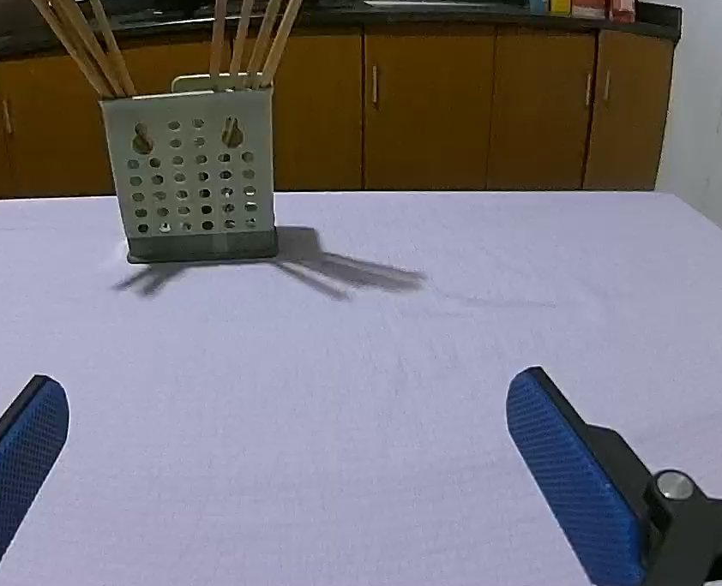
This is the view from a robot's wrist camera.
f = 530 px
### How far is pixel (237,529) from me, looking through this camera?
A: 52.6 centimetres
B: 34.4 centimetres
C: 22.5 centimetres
C: 22.5 centimetres

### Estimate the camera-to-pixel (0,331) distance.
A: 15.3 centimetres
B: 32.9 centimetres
B: 32.9 centimetres

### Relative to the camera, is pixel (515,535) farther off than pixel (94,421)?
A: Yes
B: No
B: No

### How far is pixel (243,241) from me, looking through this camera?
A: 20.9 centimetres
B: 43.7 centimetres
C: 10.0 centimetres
B: 43.7 centimetres

